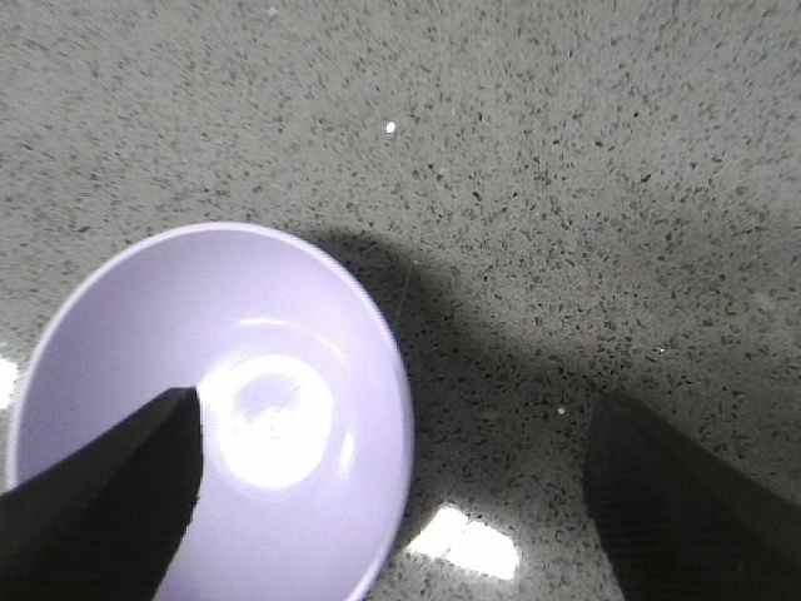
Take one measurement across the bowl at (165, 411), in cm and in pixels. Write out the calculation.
Physical size: about 12.6 cm
Edges: (14, 411), (411, 411)
Size in pixels = 411 - 14 = 397 px
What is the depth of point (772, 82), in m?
0.223
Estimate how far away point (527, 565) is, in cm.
20.9
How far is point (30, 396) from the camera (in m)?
0.198
